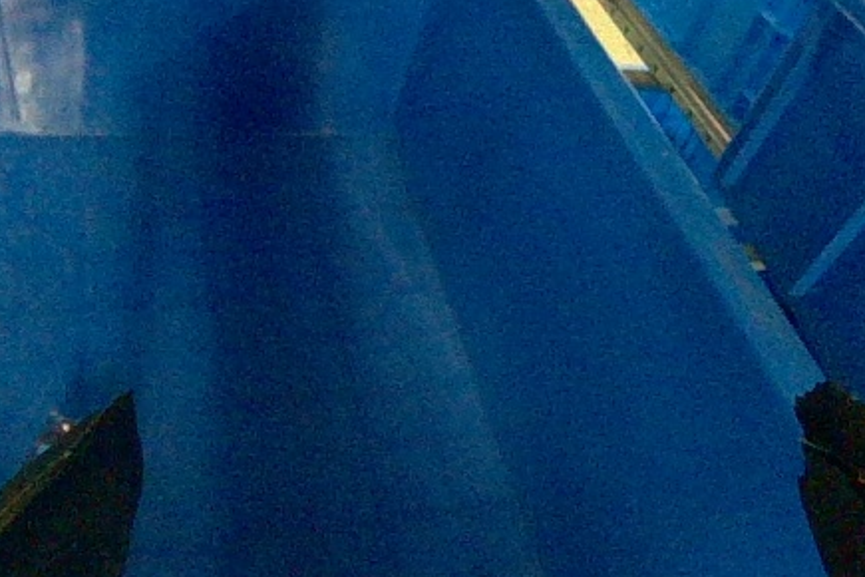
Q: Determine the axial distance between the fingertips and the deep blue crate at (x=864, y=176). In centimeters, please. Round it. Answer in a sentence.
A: Only counting the approach direction, the deep blue crate at (x=864, y=176) is forward of the fingertip plane by 33 cm.
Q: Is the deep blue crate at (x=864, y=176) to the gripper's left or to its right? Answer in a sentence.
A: In this image, the deep blue crate at (x=864, y=176) sits on the gripper's right.
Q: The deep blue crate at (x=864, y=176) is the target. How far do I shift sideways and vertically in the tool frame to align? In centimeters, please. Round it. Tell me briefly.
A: It's 25 cm to the right and 12 cm down.
